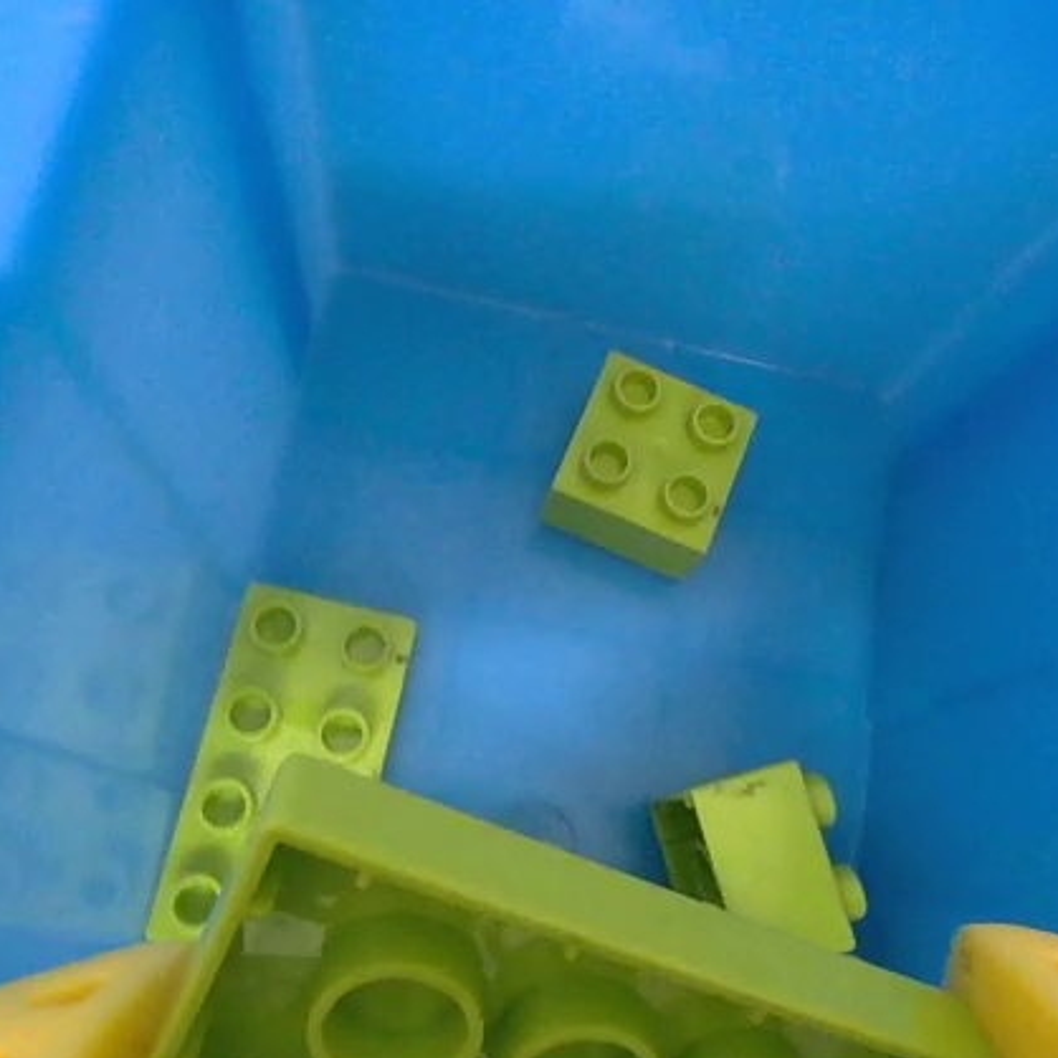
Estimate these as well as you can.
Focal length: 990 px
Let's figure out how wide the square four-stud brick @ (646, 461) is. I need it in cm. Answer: 3.2 cm
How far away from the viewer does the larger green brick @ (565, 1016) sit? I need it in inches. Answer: 3.1 in
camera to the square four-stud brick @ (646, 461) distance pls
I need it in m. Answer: 0.189 m
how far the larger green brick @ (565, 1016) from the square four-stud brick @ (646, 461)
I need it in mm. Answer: 127 mm
